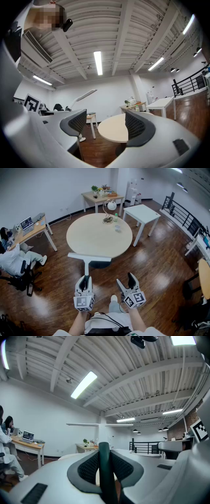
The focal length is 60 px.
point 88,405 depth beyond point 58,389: 131 centimetres
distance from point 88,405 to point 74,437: 196 centimetres
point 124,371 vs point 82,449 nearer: point 124,371
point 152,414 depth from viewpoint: 345 centimetres
